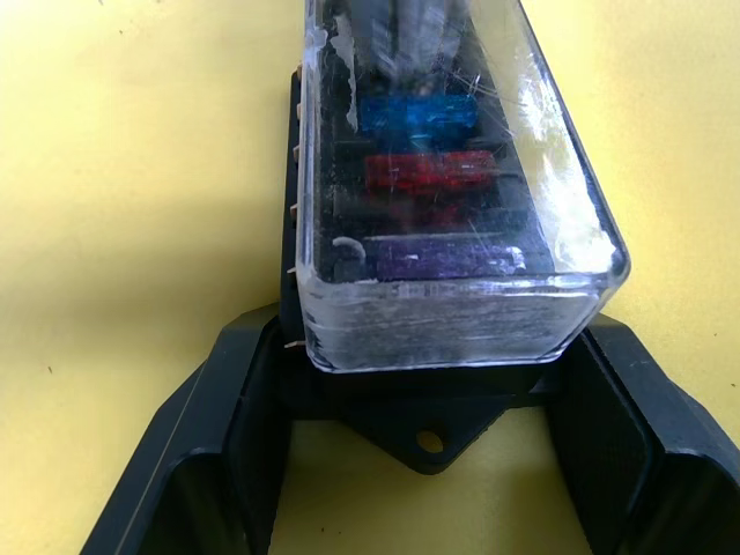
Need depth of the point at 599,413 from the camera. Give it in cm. 6.6
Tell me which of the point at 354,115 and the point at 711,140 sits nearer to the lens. point at 354,115
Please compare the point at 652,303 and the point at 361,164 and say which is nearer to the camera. point at 361,164
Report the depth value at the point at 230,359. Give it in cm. 6.8
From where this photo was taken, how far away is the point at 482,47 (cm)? 7.9
